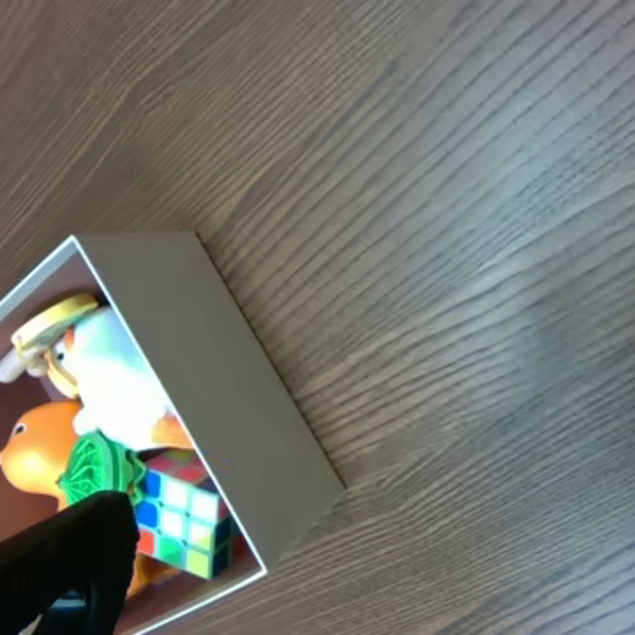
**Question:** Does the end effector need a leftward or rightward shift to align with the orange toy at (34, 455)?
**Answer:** Left

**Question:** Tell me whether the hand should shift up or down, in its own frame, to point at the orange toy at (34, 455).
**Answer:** Down

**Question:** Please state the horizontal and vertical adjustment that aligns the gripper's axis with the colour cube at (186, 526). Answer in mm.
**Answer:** Left: 122 mm, then down: 173 mm

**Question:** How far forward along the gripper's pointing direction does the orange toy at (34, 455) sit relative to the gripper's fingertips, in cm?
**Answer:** About 21.2 cm

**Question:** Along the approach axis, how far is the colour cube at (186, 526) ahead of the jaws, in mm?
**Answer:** About 172 mm

